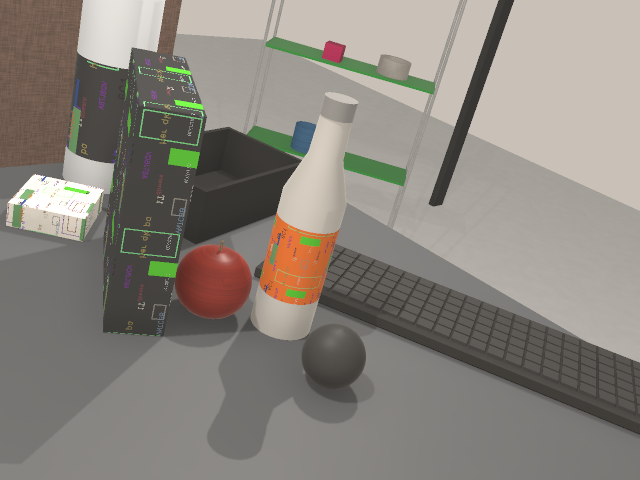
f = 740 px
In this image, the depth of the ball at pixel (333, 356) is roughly 24in.
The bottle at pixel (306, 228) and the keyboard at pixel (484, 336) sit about 10in from each other.
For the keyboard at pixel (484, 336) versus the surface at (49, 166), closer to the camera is the keyboard at pixel (484, 336).
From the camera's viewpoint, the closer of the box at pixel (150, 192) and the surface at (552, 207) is the box at pixel (150, 192).
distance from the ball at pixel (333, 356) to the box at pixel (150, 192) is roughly 8in
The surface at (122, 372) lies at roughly 23in from the camera.
